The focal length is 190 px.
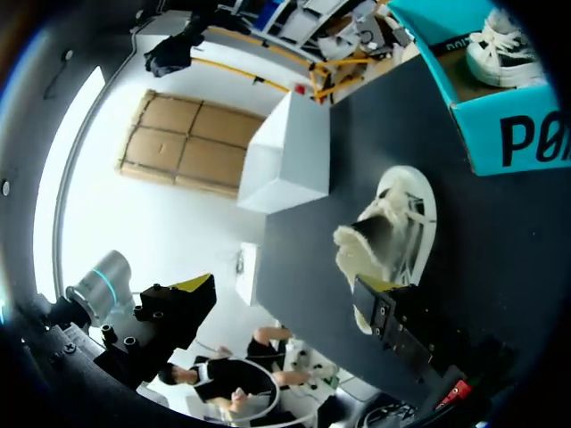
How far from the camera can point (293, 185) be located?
0.430 meters

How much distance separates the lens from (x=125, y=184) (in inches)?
44.38

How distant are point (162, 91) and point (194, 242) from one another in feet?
4.972

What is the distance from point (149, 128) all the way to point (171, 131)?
0.219m

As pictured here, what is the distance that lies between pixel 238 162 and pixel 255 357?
5.023 ft

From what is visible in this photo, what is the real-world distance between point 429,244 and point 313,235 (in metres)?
0.306

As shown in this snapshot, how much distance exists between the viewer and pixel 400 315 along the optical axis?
6.0cm

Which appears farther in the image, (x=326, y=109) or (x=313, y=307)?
(x=326, y=109)

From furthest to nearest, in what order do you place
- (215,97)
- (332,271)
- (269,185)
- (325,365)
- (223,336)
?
(215,97) → (223,336) → (325,365) → (269,185) → (332,271)

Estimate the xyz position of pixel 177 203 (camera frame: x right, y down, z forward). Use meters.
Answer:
(-0.871, -0.062, 1.339)

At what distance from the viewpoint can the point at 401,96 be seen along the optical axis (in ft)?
0.936

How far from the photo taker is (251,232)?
5.224 feet

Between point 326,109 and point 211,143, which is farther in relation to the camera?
point 211,143

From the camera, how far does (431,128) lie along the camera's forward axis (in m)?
0.227

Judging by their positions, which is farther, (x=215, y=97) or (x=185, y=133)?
(x=215, y=97)

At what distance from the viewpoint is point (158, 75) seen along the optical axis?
945 millimetres

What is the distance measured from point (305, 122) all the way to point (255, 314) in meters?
1.626

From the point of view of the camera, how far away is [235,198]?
60.39 inches

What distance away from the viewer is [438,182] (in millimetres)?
214

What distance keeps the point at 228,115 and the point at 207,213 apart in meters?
0.883

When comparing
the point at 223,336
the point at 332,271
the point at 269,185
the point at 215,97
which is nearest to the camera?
the point at 332,271

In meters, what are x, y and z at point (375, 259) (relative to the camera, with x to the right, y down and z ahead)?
(0.094, 0.050, 0.179)

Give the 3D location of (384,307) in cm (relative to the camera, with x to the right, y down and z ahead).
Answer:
(4.6, 4.5, 7.1)
